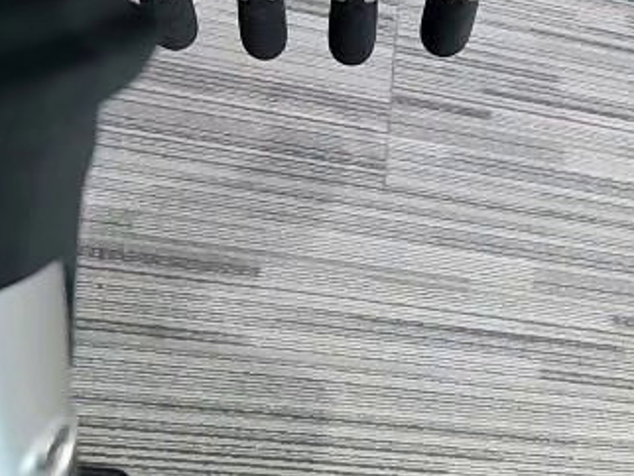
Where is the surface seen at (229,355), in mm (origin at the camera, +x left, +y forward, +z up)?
(86, 613, -112)

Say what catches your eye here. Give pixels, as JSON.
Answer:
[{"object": "floor", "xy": [603, 323]}]

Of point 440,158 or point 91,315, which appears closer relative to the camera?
point 91,315

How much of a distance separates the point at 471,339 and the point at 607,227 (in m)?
0.224

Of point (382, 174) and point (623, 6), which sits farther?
point (623, 6)

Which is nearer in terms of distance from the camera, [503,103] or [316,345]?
[316,345]

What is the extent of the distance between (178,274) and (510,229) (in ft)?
1.217

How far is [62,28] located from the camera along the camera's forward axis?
0.084 m

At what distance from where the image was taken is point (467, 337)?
666 millimetres

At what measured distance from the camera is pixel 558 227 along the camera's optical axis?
0.718 meters

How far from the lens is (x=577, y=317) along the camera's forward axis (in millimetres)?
698

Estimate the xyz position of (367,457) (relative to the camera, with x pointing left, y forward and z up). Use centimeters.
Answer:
(-4.7, 62.0, -20.9)

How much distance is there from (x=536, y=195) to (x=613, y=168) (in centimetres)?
11.5

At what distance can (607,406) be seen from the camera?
2.243 feet

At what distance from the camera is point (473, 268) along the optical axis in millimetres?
684

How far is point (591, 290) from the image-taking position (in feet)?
2.327

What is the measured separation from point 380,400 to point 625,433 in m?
0.270

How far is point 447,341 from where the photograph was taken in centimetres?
66.1
